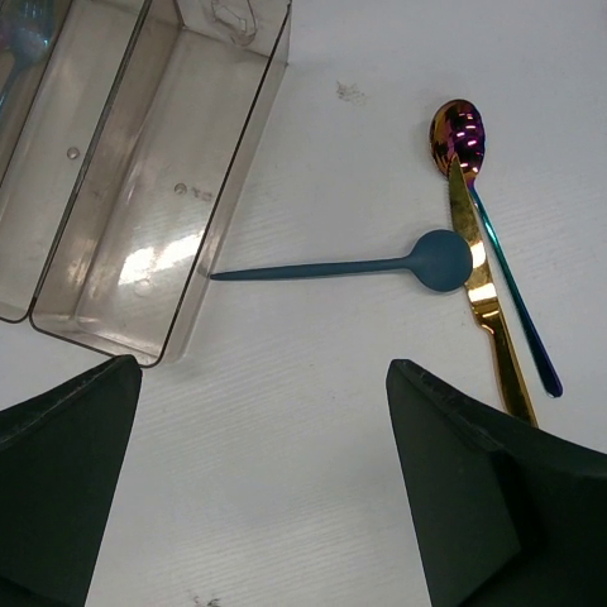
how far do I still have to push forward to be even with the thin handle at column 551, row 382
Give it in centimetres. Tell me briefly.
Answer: 9.1 centimetres more.
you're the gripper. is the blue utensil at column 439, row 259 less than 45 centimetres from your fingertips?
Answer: yes
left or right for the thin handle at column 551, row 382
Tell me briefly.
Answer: Right!
